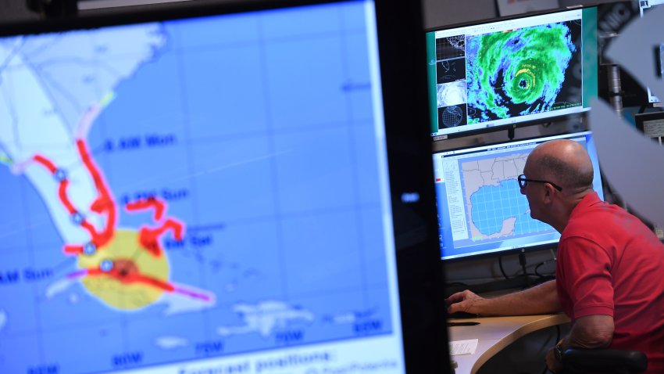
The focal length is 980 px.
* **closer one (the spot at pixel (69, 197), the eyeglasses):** The spot at pixel (69, 197)
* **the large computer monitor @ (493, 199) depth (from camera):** 2.92 m
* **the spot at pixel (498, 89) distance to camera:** 2.96 m
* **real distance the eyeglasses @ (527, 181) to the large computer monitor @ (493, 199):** 0.16 m
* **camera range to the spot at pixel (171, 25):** 1.48 m
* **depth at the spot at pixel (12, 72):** 1.48 m
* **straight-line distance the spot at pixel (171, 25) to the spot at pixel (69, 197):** 0.30 m
